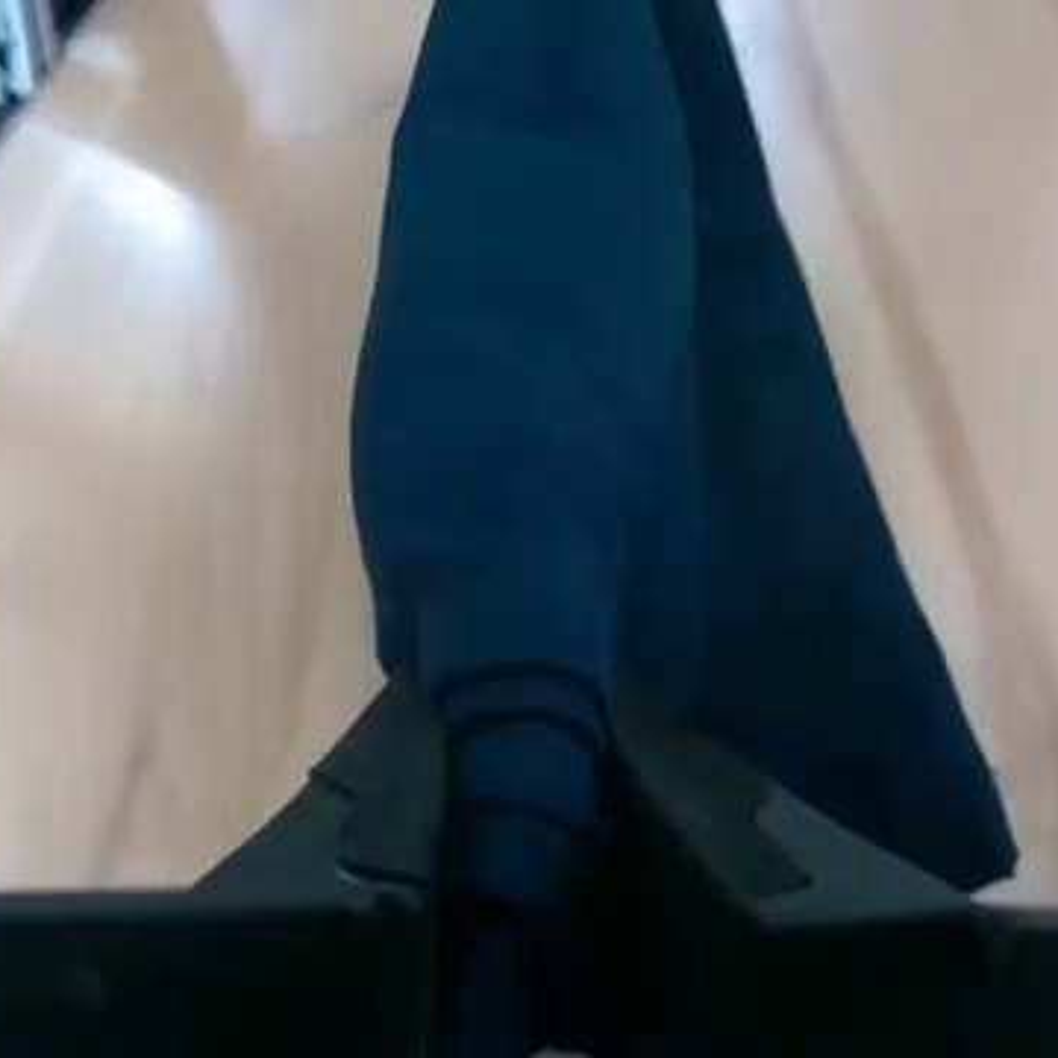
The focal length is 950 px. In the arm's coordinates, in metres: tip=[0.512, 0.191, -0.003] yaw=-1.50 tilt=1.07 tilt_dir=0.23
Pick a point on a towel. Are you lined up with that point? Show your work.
Towel: at (577, 386)
Going straight down, the gripper lands at: (528, 700)
Gap right in the image ≈ 0.010 m
Gap up in the image ≈ 0.054 m
Image right, in the arm's axes = (cos(yaw), sin(yaw)) = (cos(-1.50), sin(-1.50)) = (0.071, -0.997)
Image up, in the arm's axes = (-sin(yaw), cos(yaw)) = (0.997, 0.071)
Move = gap right * image right + gap up * image up = 0.010 * (0.071, -0.997) + 0.054 * (0.997, 0.071) = (0.055, -0.006) m
Target = tip + move = (0.512, 0.191) + (0.055, -0.006) = (0.567, 0.185) m
Length of the move = sqrt(0.055^2 + (-0.006)^2) = 0.055 m
Lined up (within 0.02 m)? 0.055 >= 0.02, so no
